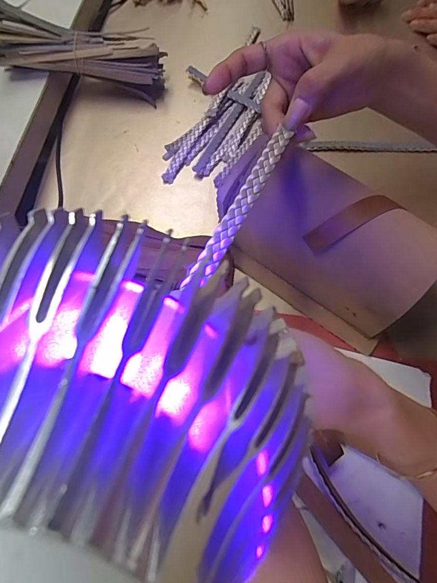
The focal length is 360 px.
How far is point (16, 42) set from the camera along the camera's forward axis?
0.42m

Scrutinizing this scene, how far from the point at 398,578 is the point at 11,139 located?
612 mm

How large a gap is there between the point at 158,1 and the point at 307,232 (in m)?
0.49

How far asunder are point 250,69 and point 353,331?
27.1 cm

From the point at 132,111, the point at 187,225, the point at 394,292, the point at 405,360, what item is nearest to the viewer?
the point at 394,292

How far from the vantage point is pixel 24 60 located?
0.43 metres

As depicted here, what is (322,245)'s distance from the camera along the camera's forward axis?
326mm

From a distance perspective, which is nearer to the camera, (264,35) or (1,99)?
(1,99)

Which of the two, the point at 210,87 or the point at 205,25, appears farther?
the point at 205,25

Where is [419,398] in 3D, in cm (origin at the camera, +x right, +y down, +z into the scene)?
(20.3, 10.6, 37.5)

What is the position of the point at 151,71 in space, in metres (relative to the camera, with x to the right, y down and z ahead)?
(-0.088, -0.289, 0.455)

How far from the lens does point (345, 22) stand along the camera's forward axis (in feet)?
1.69

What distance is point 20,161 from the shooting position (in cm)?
43.6

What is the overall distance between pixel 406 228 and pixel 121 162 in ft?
1.13

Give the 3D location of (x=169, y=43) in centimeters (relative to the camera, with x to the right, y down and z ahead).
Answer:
(-6.9, -35.1, 48.7)

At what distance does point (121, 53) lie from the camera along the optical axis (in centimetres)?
44.1

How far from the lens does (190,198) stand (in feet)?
1.45

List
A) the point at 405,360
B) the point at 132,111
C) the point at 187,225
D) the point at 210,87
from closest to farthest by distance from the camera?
the point at 210,87 < the point at 405,360 < the point at 187,225 < the point at 132,111

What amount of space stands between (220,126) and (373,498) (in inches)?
17.61

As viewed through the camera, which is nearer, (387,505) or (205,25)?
(387,505)

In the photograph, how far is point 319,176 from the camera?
32.6 centimetres

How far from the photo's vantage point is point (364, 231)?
309mm

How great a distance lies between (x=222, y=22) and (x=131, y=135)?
243mm
